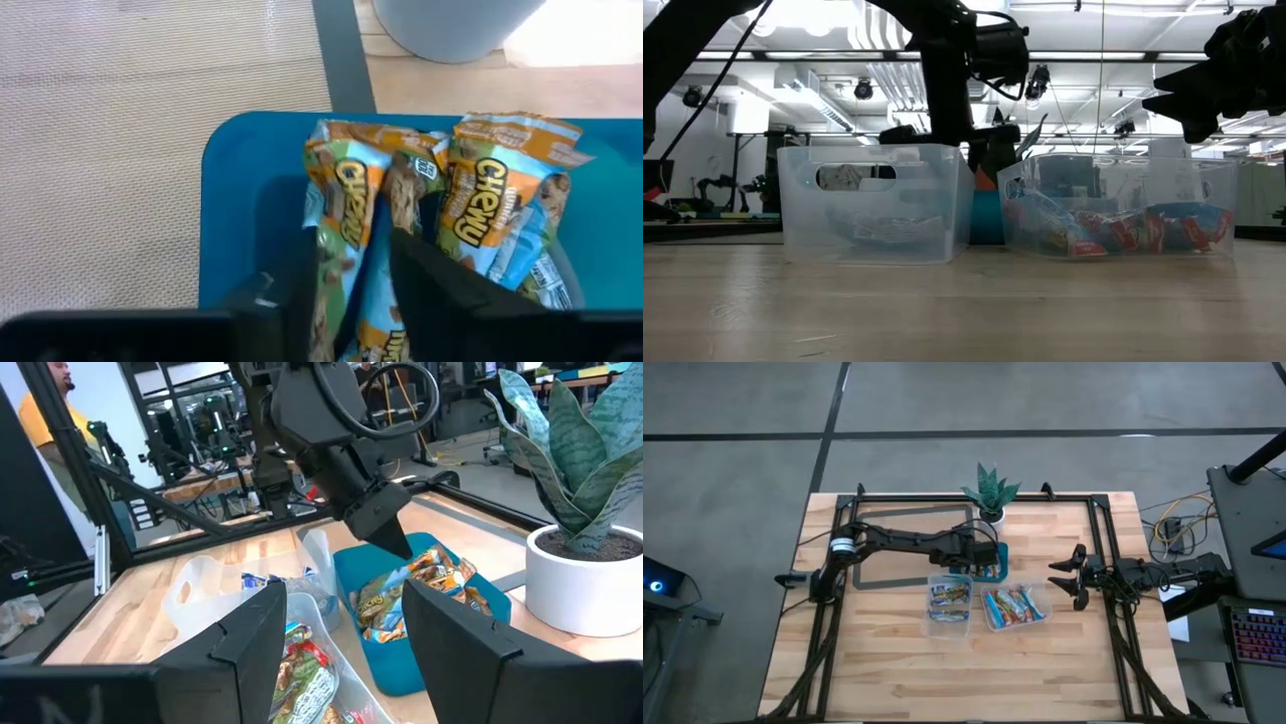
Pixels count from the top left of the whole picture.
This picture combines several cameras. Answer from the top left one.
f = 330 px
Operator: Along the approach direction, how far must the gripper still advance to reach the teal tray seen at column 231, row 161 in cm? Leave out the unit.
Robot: 1.2
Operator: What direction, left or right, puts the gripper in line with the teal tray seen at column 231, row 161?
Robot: left
